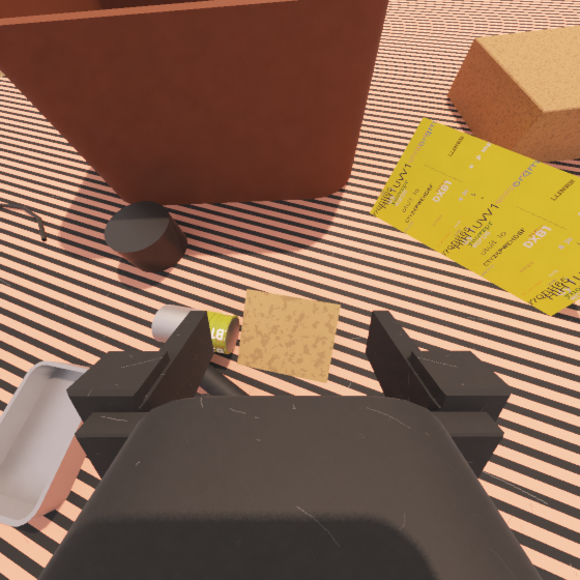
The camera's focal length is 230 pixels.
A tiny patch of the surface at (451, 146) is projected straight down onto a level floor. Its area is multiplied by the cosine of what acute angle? ~60°
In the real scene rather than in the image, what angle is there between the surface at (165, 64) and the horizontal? ~90°
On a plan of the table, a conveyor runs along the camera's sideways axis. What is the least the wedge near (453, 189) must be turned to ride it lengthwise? ~42°
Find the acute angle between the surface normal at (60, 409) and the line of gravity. ~0°
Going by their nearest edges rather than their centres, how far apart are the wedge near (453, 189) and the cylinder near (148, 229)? ~6.5 inches
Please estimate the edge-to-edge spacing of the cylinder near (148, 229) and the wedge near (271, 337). ~3.1 inches
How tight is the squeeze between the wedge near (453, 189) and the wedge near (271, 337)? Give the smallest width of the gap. ~3.9 inches
